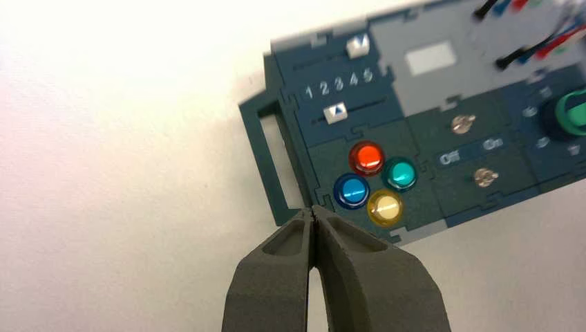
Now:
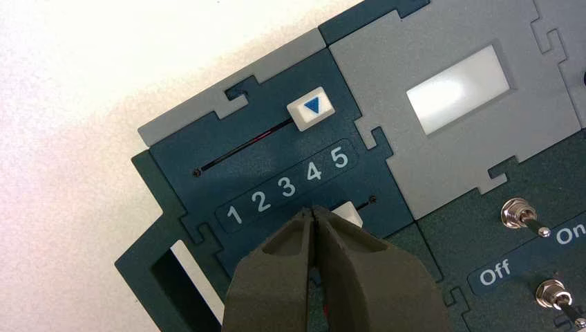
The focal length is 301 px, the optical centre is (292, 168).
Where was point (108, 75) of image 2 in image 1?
[233, 45]
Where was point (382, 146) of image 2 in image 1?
[390, 75]
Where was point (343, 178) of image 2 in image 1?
[368, 86]
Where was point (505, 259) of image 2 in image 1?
[455, 150]
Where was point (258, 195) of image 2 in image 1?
[324, 85]
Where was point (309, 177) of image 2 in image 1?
[351, 81]
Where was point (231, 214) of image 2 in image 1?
[308, 92]
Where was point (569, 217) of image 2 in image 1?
[492, 134]
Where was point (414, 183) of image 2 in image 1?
[405, 97]
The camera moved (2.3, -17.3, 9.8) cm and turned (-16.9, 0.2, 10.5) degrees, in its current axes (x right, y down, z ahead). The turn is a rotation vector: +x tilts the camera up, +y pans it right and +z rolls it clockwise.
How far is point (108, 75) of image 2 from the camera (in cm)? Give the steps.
Match in image 1: (233, 45)
Lens distortion: small
Corrected for the turn = (233, 45) rotated by (16.9, -0.2, -10.5) degrees = (186, -60)
Shift in y = -60 − 75 = -135 px
Pixels from centre = -60 − 168 = -228 px
Depth = (focal length × move down − pixels from centre × move ahead) ÷ shift = (301 × (-17.3) − (-228) × 9.8) ÷ (-135) = (-5207.3 − (-2234.4)) ÷ (-135) = -2972.9 ÷ (-135) = 22.0 cm
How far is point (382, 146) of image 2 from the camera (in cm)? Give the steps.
Match in image 1: (390, 75)
Lens distortion: small
Corrected for the turn = (390, 75) rotated by (16.9, -0.2, -10.5) degrees = (374, -55)
Shift in y = -55 − 146 = -201 px
Pixels from centre = -55 − 168 = -223 px
Depth = (focal length × move down − pixels from centre × move ahead) ÷ shift = (301 × (-17.3) − (-223) × 9.8) ÷ (-201) = (-5207.3 − (-2185.4)) ÷ (-201) = -3021.9 ÷ (-201) = 15.0 cm
